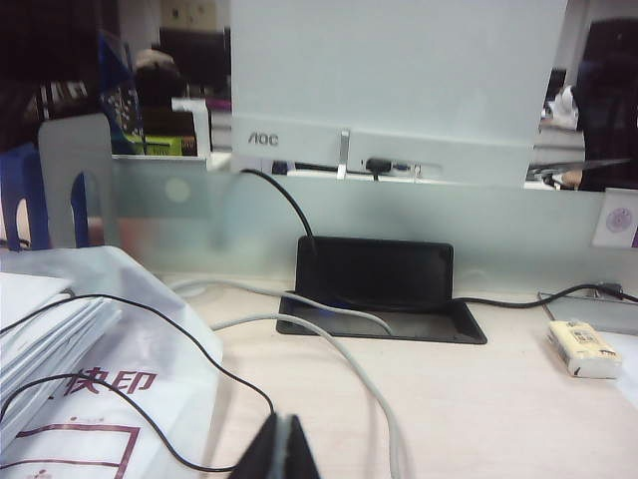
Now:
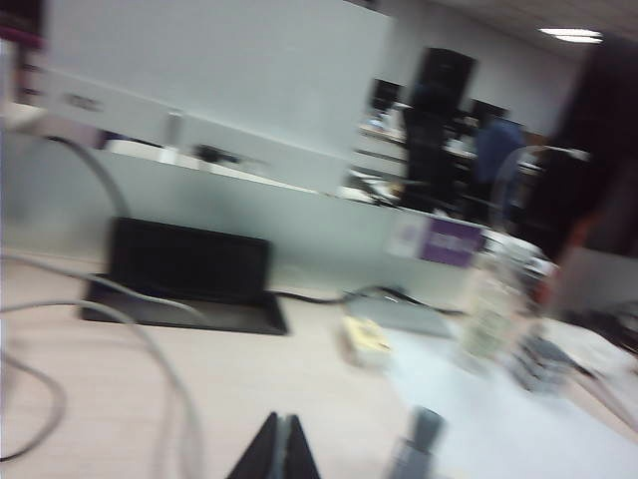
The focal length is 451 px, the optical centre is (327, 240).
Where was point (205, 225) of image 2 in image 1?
[383, 234]
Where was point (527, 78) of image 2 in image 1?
out of view
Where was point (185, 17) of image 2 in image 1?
[343, 37]
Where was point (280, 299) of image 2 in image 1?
[470, 306]
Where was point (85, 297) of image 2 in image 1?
[283, 312]
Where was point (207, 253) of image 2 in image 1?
[388, 263]
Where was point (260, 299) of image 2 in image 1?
[447, 307]
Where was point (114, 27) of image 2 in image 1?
[282, 64]
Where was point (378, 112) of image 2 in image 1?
[548, 100]
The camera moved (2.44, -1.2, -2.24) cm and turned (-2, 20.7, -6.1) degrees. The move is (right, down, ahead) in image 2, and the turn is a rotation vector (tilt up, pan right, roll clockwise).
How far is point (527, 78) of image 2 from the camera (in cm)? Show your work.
Match in image 1: out of view, so can't triangulate
Depth by eye ≈ 509.9 cm
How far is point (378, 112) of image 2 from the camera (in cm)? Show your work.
Match in image 1: (548, 100)
Lens distortion: small
Without the rotation = (548, 100) rotated by (2, -20.7, 6.1) degrees = (384, 112)
Disparity in x = 384 - 378 = 6 px, too small to triangulate
Depth by eye ≈ 421.3 cm
